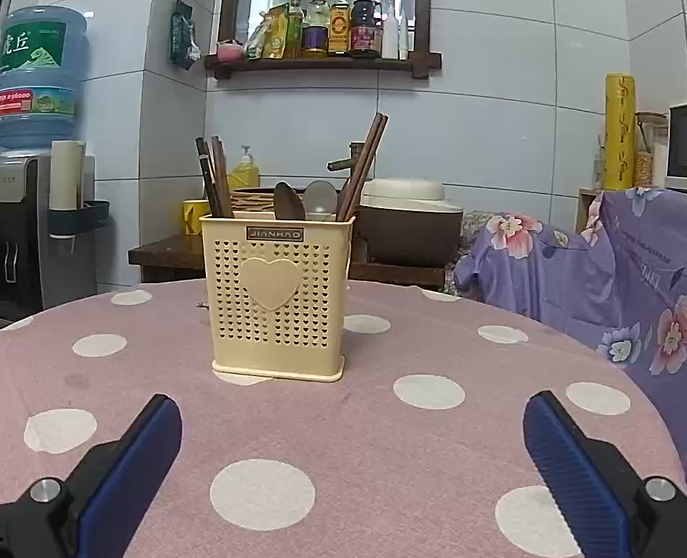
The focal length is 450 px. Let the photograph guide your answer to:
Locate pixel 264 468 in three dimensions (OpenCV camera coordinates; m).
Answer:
(-0.055, 0.132, 0.288)

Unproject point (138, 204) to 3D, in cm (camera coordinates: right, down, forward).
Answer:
(-55.3, -19.9, 109.5)

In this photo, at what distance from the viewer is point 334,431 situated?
0.34 metres

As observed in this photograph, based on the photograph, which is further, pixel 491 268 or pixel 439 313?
pixel 491 268

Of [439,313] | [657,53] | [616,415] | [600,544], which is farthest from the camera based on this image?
[657,53]

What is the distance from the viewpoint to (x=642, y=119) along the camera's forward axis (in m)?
1.03

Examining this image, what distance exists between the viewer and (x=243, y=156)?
139.7 centimetres

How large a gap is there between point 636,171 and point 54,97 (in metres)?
1.62

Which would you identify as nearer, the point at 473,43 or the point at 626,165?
the point at 626,165

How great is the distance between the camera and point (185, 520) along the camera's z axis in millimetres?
228

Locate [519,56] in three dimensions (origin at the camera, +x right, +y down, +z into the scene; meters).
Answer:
(0.576, -0.728, 1.244)

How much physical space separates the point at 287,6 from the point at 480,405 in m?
1.33

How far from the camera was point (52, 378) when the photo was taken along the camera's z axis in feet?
1.23

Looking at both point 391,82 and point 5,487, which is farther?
point 391,82

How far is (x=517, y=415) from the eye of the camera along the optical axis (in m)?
0.36

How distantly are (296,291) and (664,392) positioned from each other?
698mm

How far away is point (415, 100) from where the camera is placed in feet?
4.35

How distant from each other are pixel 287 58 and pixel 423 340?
109.2 cm

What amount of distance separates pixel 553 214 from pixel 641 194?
446mm

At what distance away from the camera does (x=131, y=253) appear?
3.474 ft

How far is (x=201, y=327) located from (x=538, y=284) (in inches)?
27.06

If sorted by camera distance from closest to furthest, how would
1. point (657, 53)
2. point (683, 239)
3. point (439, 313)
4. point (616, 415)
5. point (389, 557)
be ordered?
point (389, 557), point (616, 415), point (439, 313), point (683, 239), point (657, 53)

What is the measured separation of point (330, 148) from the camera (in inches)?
54.94
